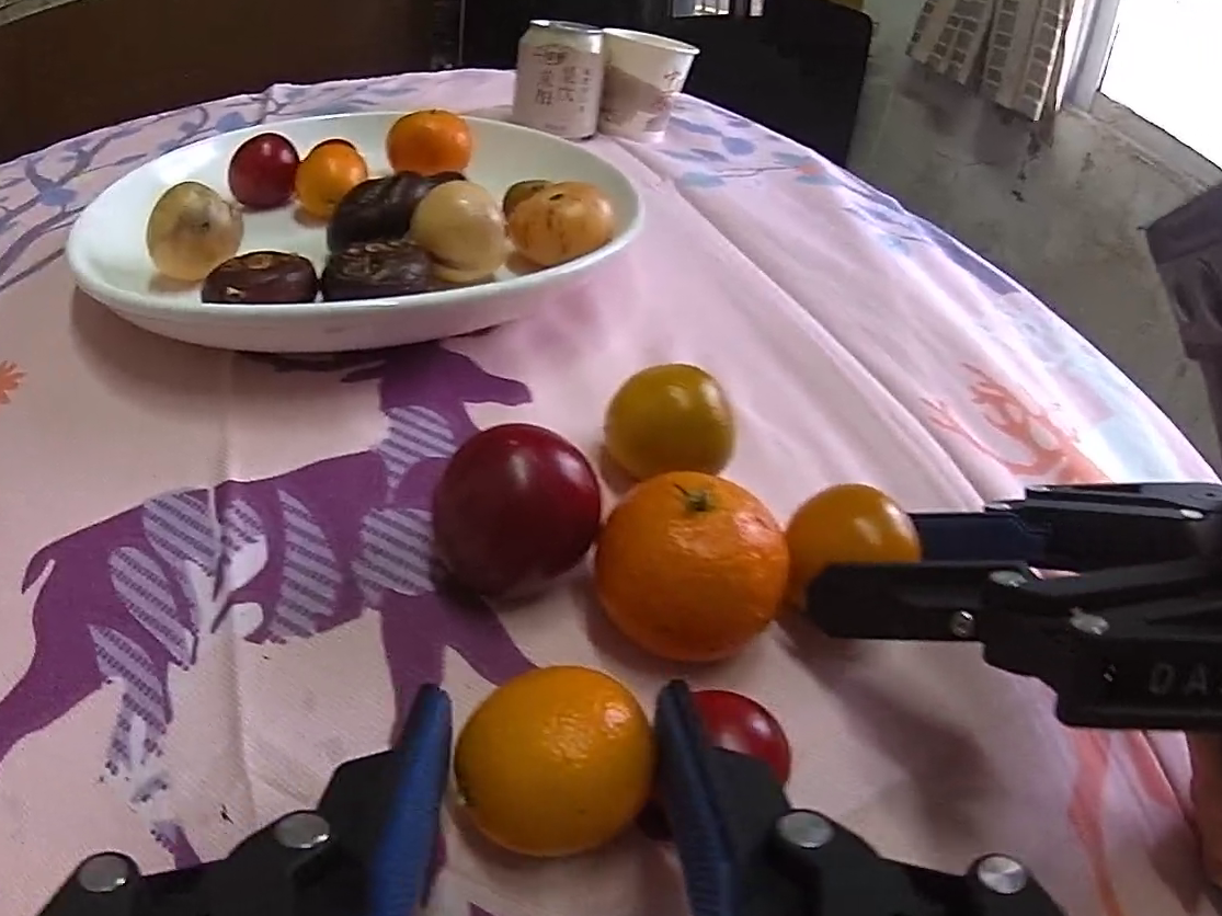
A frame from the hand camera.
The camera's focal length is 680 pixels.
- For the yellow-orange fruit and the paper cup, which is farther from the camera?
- The paper cup.
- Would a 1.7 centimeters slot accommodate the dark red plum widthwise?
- No.
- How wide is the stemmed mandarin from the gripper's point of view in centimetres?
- 4.3 centimeters.
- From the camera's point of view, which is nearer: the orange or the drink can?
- The orange.
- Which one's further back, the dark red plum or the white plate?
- The white plate.
